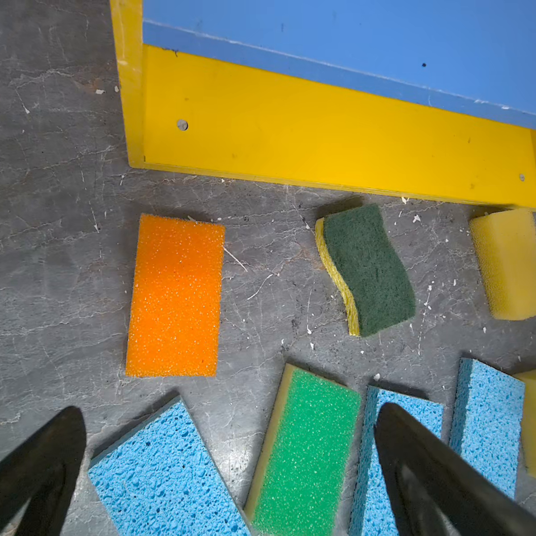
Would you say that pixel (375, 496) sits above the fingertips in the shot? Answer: no
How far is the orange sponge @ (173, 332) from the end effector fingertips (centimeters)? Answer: 14.1 cm
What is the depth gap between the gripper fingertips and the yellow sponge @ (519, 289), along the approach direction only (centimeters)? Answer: 21.3 cm
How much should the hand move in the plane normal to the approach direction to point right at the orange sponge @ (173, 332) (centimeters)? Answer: 4.4 cm left; 6.3 cm down
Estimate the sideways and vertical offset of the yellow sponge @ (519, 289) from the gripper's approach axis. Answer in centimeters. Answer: 31.3 cm right; 8.9 cm down
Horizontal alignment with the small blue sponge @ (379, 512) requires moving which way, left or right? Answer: right
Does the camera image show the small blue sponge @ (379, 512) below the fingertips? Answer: yes
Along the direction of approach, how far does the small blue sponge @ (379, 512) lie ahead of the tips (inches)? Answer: 2.9 in
